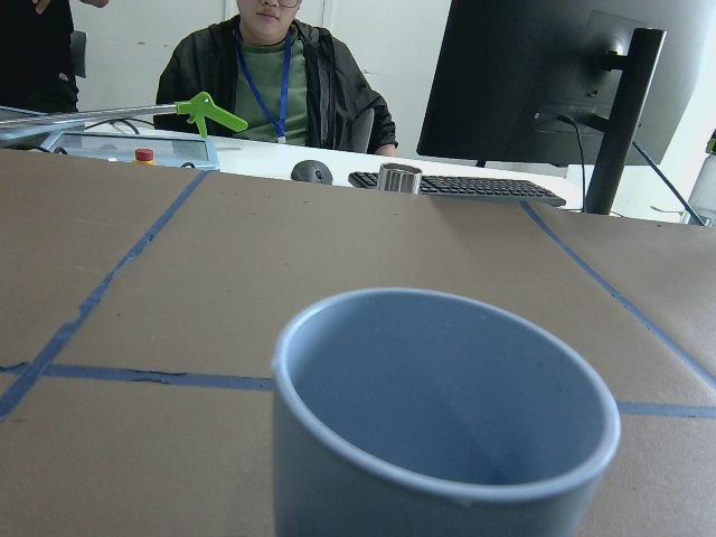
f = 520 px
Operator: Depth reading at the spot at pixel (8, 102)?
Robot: Estimated at 1.431 m.
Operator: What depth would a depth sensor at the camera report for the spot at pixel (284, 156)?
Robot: Close to 1.200 m.
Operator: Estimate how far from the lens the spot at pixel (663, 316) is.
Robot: Maybe 0.421 m.
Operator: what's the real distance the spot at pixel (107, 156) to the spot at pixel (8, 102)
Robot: It's about 0.810 m.
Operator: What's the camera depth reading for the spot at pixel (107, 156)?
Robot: I'd say 0.892 m.
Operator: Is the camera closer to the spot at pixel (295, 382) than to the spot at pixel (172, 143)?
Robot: Yes.
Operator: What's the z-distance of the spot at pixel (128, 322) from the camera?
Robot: 0.312 m or so.
